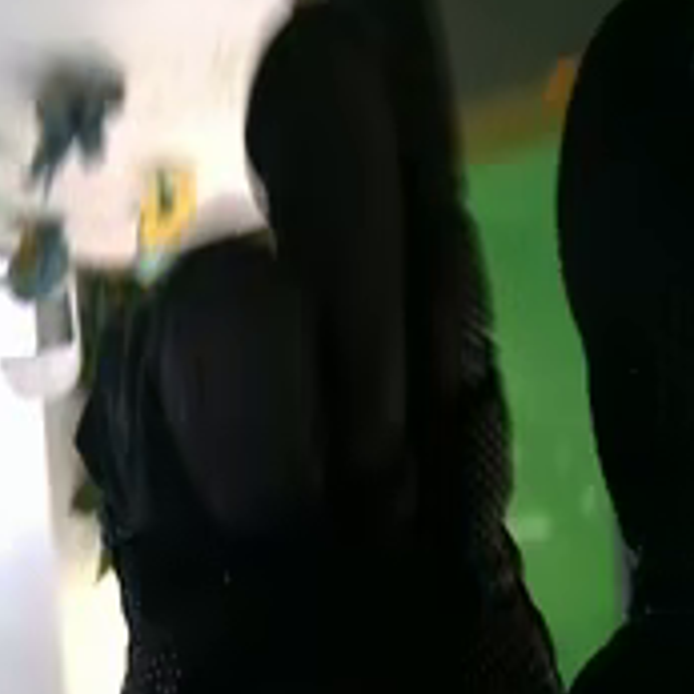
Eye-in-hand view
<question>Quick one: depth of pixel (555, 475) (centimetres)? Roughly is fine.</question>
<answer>About 125 cm.</answer>
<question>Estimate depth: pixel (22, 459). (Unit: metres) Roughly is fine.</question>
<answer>Pixel (22, 459) sits about 2.62 m away.</answer>
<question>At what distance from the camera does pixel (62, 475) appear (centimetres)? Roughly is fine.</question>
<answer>Somewhere near 266 cm.</answer>
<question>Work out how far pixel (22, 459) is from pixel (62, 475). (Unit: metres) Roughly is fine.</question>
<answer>My estimate is 0.23 m.</answer>
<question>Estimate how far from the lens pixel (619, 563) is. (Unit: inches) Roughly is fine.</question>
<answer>It's roughly 48 in from the lens.</answer>
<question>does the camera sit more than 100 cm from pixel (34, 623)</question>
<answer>Yes.</answer>
